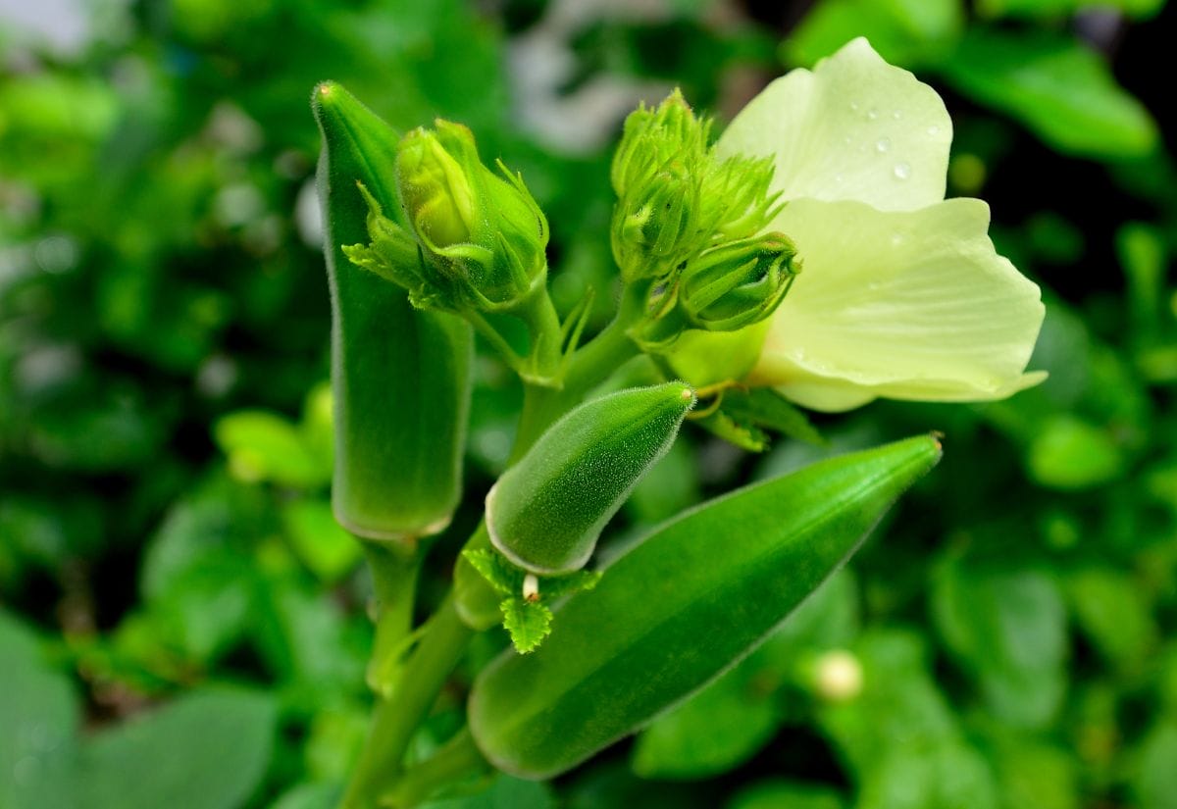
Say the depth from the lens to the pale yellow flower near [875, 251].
roughly 22.9 cm

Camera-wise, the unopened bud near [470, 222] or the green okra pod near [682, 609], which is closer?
the unopened bud

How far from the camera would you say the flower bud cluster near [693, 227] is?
roughly 22.4 cm

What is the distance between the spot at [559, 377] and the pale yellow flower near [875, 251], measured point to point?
roughly 5.7 cm

